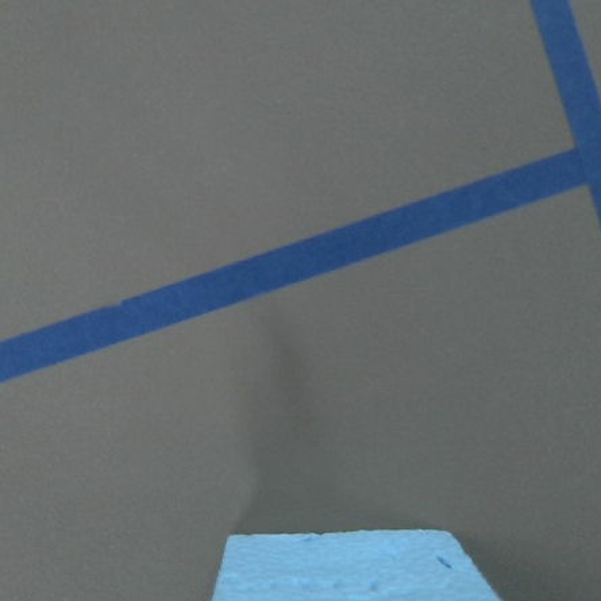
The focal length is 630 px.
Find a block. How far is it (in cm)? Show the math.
Pixel: (354, 588)
Endpoints: (215, 588), (490, 588)
Size in pixels = 490 - 215 = 275 px
Real size ≈ 5.8 cm
Distance from the camera = focal length × real size / size in pixels = 630 × 5.8 / 275 = 13.3 cm
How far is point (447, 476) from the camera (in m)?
0.167
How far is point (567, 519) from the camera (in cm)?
16.9
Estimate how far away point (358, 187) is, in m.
0.163
